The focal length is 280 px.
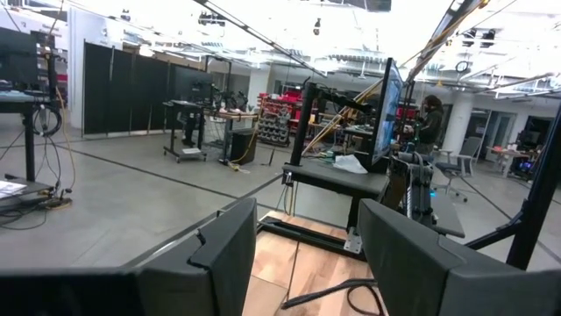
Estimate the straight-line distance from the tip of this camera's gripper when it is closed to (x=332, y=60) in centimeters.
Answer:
514.8

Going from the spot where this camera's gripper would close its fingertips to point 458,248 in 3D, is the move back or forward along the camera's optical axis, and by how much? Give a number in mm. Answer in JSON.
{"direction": "back", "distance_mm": 44}

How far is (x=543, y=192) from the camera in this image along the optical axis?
2.211 ft

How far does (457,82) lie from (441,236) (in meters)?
5.42

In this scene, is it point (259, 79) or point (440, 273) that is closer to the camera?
point (440, 273)

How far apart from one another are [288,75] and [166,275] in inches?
208.31

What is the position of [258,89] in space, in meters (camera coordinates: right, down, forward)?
(-0.458, -1.311, 5.203)

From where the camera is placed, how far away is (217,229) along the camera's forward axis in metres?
0.08

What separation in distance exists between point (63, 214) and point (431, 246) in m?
2.83

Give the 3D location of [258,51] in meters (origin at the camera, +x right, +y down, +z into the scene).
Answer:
(-0.441, -1.928, 4.999)

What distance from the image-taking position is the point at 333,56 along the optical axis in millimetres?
4815

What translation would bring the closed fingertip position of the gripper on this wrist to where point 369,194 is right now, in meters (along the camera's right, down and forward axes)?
(0.363, 0.126, 1.117)

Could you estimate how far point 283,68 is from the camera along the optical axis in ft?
16.68

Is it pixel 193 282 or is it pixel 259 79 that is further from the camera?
pixel 259 79

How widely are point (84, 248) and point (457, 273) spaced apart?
232.9 cm

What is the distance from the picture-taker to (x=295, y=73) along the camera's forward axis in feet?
16.66

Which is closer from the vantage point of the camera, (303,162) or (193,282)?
(193,282)

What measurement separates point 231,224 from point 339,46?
202.64 inches

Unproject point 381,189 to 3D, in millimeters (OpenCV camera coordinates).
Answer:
(430, 124, 1238)

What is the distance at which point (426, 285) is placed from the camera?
2.53 inches

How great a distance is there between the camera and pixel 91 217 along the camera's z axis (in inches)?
89.15

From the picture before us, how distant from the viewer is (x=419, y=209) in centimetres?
52.6

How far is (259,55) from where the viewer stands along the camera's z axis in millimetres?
5028

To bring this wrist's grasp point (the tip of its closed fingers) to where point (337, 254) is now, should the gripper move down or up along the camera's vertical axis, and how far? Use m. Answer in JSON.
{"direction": "down", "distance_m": 0.283}

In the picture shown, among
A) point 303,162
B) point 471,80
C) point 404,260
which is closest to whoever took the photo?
point 404,260

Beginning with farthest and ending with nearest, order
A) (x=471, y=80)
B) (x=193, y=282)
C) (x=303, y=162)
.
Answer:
(x=471, y=80)
(x=303, y=162)
(x=193, y=282)

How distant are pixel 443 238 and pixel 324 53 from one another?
16.945 ft
